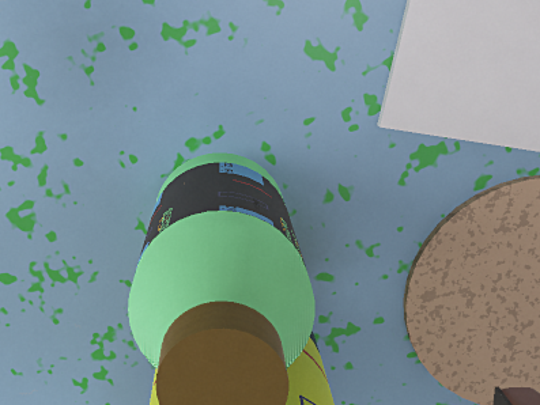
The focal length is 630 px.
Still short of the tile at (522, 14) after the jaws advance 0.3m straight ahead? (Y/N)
N
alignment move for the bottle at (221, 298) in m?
0.000m left, 0.005m up
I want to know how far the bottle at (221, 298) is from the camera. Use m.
0.152m
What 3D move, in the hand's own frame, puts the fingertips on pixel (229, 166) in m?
0.003m right, 0.018m up, 0.115m forward
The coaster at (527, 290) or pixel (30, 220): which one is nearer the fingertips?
pixel (30, 220)
